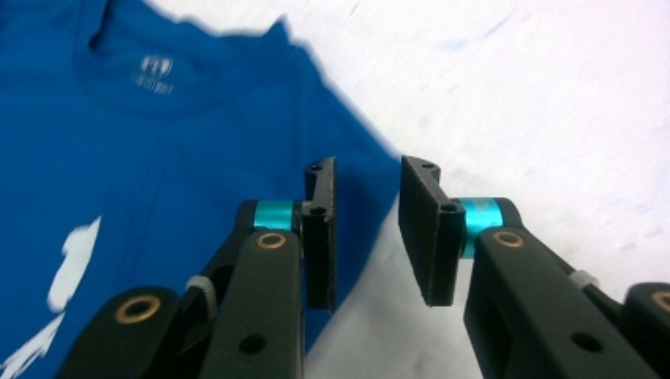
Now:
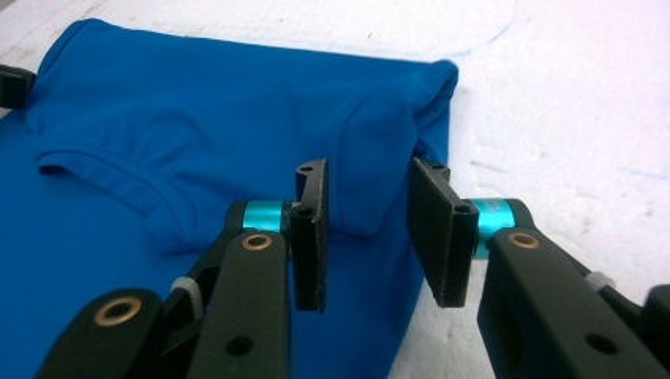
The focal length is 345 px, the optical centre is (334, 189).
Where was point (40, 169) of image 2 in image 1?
out of view
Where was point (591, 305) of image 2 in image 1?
on the gripper
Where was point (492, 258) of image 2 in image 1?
on the gripper
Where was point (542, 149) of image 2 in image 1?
[531, 165]
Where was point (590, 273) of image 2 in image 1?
on the gripper
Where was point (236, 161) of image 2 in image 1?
[189, 143]
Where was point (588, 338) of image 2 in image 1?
on the gripper
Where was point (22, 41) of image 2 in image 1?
out of view
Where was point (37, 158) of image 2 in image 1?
out of view
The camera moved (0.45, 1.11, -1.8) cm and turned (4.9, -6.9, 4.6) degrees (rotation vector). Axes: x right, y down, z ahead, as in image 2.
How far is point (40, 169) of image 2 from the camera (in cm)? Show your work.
Match in image 1: out of view, so can't triangulate
Depth ≈ 21.1 cm
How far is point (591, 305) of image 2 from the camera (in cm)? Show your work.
Match in image 1: it moves with the camera, so can't triangulate
Depth ≈ 5.3 cm
